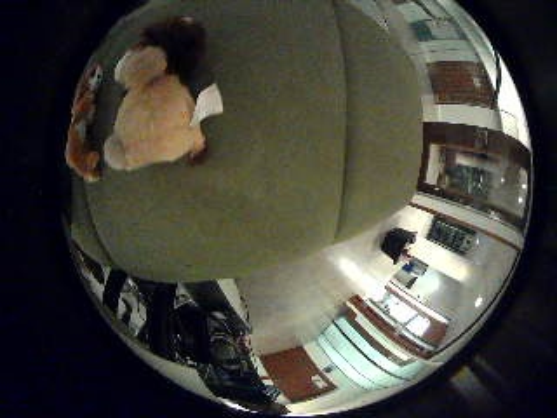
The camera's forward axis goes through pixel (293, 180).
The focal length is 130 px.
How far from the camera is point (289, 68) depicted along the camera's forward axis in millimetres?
156

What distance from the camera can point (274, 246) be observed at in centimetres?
21.2

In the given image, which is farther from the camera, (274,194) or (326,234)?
(326,234)

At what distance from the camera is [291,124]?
178 millimetres

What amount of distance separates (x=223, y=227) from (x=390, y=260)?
3.226m

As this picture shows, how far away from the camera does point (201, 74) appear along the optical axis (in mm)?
106

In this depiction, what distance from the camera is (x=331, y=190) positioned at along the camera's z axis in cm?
23.8

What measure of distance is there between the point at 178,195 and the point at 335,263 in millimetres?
1338

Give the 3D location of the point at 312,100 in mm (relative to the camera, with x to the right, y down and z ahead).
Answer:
(27, -120, 183)

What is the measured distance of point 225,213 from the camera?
0.539ft

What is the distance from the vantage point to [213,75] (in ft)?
0.382

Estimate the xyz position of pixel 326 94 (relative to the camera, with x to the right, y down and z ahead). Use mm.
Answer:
(53, -137, 191)

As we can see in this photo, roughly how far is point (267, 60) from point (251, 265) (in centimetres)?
33.3

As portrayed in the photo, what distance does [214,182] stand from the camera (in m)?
0.151

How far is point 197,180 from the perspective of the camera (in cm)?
14.0

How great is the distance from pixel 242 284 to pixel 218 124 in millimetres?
1022

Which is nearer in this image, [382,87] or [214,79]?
[214,79]

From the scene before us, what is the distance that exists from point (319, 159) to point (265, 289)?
110.5 cm

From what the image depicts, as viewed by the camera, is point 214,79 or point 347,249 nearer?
point 214,79

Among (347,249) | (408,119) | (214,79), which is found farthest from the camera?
(347,249)

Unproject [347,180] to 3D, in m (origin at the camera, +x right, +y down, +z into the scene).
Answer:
(0.106, 0.006, 0.251)

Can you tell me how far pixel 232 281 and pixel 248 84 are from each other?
699mm

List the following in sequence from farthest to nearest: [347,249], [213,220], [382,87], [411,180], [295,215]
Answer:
[347,249], [411,180], [382,87], [295,215], [213,220]
